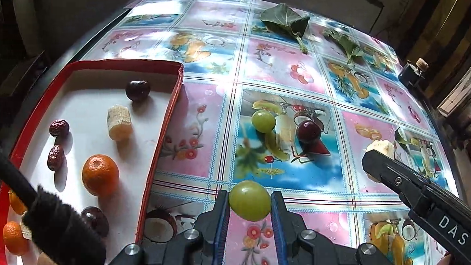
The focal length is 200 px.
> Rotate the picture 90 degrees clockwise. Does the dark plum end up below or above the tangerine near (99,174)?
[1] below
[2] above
[1]
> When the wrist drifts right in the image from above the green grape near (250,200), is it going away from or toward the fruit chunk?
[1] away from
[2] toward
[1]
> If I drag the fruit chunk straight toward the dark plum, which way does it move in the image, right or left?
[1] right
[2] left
[1]
